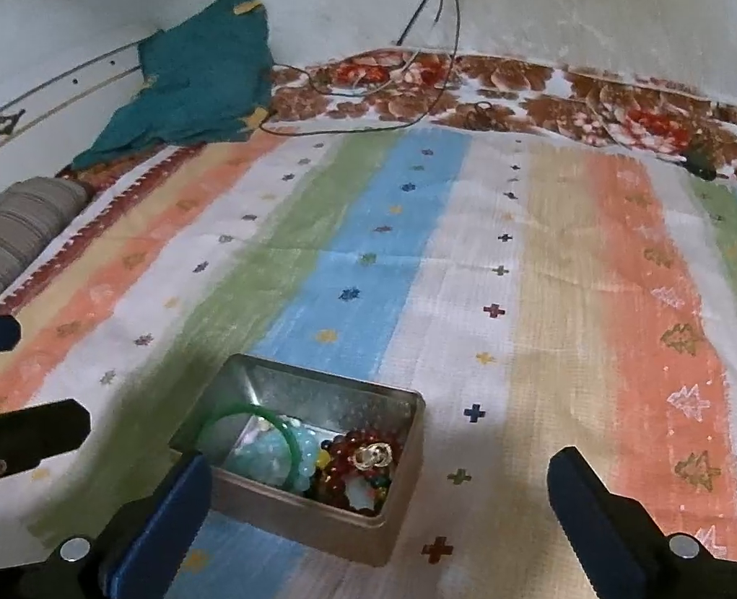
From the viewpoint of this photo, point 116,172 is 803 mm away.
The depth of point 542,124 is 755 mm.
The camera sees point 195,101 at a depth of 877 mm.
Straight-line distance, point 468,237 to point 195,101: 736 mm.
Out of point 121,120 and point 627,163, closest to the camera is point 627,163.
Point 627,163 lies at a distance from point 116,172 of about 977 mm.
